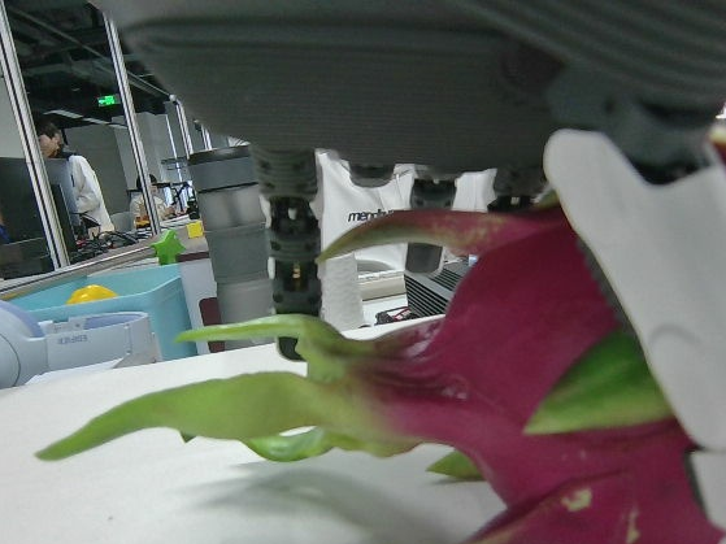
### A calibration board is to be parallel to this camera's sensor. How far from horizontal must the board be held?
around 80°

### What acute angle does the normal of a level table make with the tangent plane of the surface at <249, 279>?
around 2°

